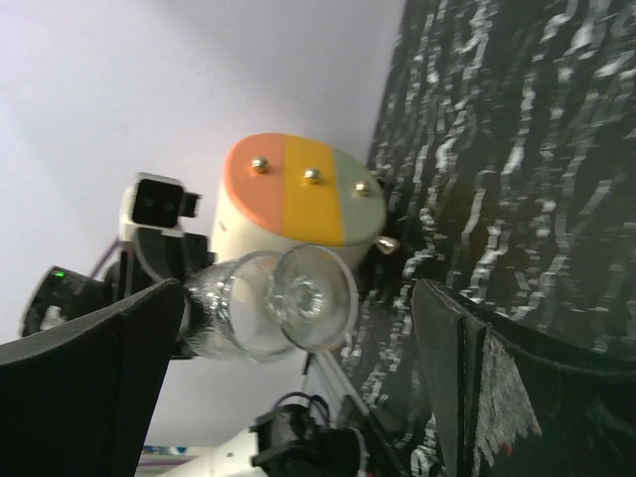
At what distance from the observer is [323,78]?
0.719 meters

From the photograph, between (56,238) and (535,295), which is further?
(56,238)

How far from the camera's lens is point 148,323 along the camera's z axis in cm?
11.5

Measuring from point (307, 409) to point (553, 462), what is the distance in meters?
0.490

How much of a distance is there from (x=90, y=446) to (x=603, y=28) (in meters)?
0.411

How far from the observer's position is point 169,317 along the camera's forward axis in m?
0.132

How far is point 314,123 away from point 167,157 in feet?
0.890

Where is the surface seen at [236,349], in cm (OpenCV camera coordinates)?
(-4.8, 6.2, 22.5)

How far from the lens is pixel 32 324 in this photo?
0.321m

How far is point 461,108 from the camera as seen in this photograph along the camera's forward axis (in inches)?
18.51

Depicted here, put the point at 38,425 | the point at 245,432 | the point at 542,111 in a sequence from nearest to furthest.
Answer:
the point at 38,425 < the point at 542,111 < the point at 245,432

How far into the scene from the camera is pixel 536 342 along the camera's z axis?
0.085m

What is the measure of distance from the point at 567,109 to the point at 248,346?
0.315 meters

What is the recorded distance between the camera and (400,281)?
0.528m

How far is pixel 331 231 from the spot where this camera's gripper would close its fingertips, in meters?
0.351

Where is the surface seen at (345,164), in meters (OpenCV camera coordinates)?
(0.041, -0.120, 0.604)

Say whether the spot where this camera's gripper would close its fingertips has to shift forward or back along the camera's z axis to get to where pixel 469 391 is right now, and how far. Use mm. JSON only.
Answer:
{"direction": "back", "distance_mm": 51}

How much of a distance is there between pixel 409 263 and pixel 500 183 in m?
0.168

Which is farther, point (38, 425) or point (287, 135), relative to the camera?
point (287, 135)

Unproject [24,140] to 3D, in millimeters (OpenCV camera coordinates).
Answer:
(-473, -163, 621)

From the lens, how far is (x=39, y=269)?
0.663 meters

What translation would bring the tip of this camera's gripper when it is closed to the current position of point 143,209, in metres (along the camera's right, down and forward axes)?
(-0.142, -0.045, 0.184)

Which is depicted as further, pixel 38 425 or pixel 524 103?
pixel 524 103

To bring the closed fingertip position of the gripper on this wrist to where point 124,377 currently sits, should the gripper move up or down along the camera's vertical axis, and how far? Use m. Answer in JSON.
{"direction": "down", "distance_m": 0.018}

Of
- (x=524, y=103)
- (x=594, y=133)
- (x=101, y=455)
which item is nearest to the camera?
(x=101, y=455)

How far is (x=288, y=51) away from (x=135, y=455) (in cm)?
71.2

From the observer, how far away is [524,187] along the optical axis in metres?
0.352
